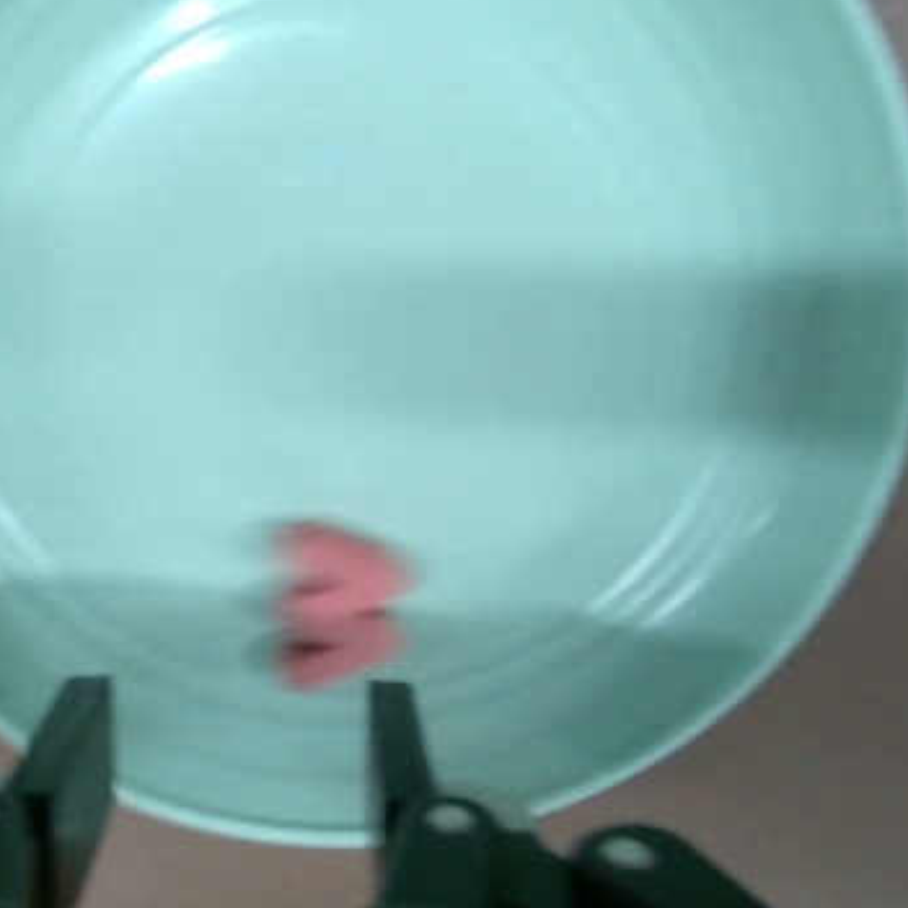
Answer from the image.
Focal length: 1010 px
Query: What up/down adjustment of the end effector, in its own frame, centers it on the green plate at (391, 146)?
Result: 3.9 in up.
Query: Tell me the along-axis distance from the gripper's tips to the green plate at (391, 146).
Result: 1.1 in.
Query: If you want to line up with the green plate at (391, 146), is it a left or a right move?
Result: Right.
